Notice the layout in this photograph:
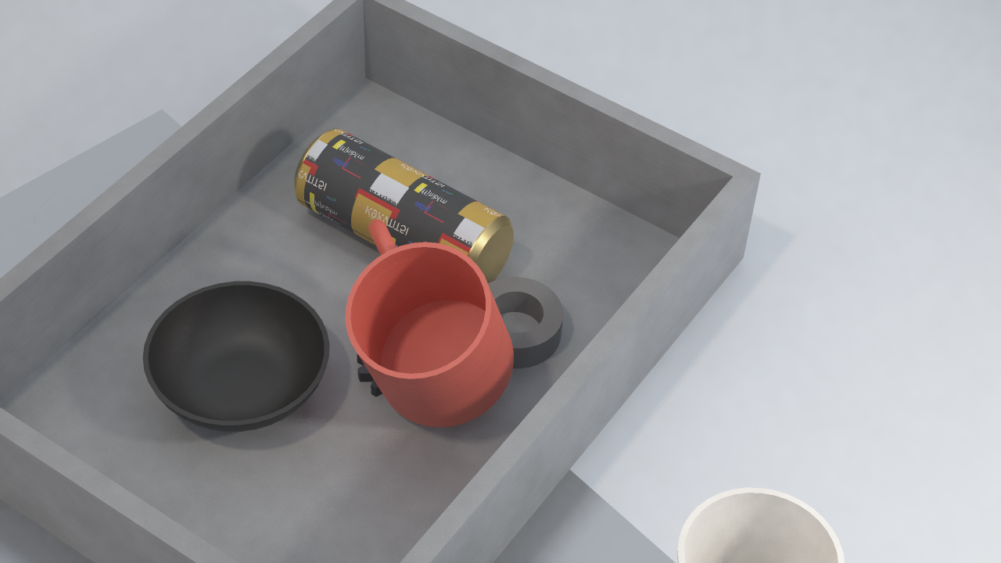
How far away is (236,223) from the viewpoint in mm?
1113

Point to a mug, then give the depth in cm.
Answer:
(428, 331), 102.7 cm

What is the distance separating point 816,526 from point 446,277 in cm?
26.0

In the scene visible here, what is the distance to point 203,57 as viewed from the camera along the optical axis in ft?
4.007

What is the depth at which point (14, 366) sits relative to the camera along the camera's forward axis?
1.010 meters

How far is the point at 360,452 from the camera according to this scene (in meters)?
1.001

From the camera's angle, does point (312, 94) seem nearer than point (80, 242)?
No

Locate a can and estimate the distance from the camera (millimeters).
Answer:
[398,199], 1062 millimeters

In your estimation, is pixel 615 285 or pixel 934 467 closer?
pixel 934 467

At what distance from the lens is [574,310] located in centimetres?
107.6

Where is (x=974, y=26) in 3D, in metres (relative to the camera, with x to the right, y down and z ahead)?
(0.339, -0.182, 1.272)

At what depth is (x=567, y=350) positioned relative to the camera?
3.460ft

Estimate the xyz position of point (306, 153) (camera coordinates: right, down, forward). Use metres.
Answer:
(-0.118, -0.078, 1.086)

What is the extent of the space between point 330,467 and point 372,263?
119 mm

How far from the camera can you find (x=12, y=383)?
1.017 meters

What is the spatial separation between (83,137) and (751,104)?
0.447 meters

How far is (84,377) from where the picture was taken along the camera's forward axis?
1029 mm

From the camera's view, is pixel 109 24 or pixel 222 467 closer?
pixel 222 467

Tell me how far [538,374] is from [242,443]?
0.176 meters
